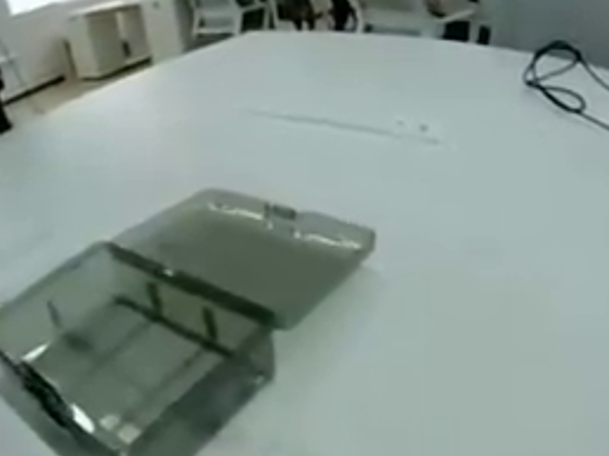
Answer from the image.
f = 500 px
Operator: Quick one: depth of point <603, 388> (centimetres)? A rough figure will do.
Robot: 25 centimetres
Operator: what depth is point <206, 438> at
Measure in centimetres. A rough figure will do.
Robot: 24 centimetres
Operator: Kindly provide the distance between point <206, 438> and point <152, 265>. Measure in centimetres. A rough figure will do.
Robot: 13 centimetres
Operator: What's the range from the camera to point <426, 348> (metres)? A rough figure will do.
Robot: 0.30 metres
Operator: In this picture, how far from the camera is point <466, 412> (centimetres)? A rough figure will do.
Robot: 25 centimetres
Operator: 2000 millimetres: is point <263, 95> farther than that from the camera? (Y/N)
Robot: N
